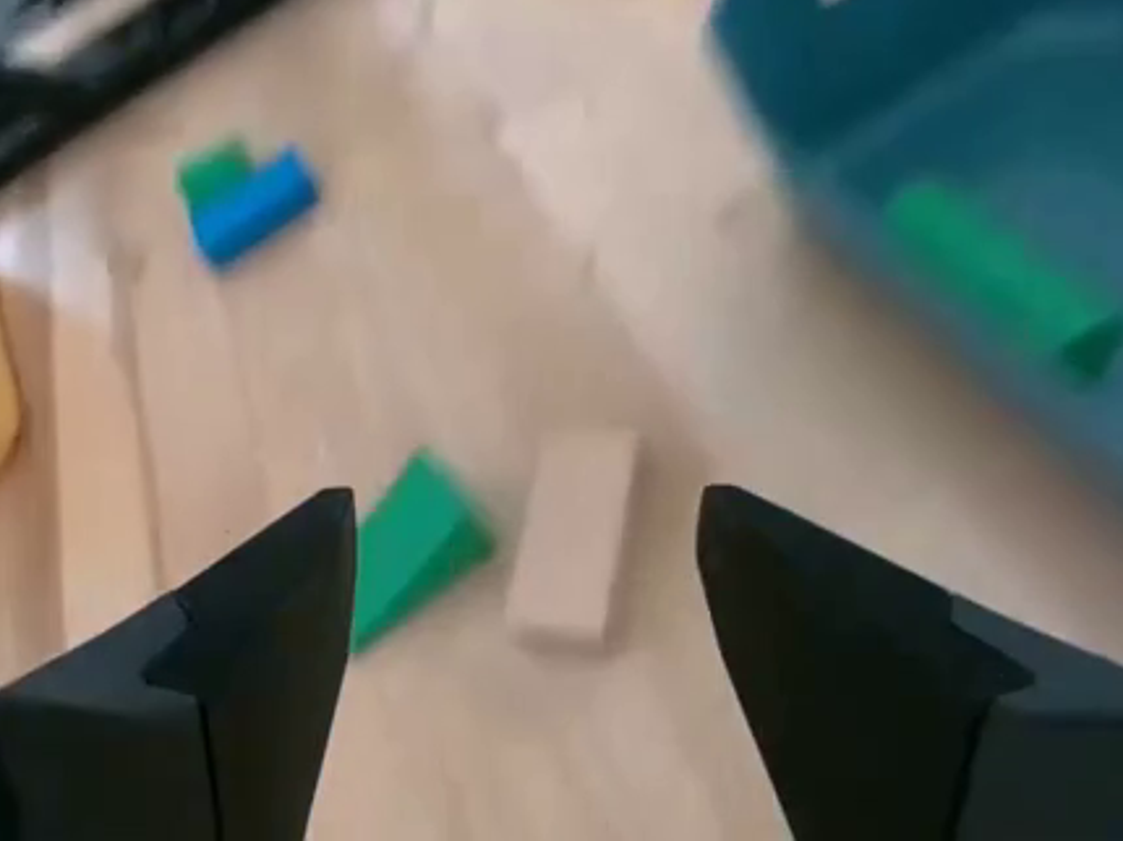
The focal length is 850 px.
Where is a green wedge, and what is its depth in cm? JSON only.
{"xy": [416, 549], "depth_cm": 24.7}
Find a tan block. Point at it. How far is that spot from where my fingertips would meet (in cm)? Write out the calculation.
Where the fingertips would meet: at (523, 517), depth ≈ 10.9 cm
Tan block: at (570, 573), depth ≈ 22.8 cm
Ahead = object depth − fingertip depth = 22.8 − 10.9 = 11.9 cm
Right of the fingertips ≈ 2.4 cm
Down from the fingertips ≈ 3.5 cm
Distance = √(ahead² + right² + down²) = √(11.9² + 2.4² + 3.5²) = 12.6 cm
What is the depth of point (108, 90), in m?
0.496
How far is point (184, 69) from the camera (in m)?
0.499
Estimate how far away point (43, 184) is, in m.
0.500
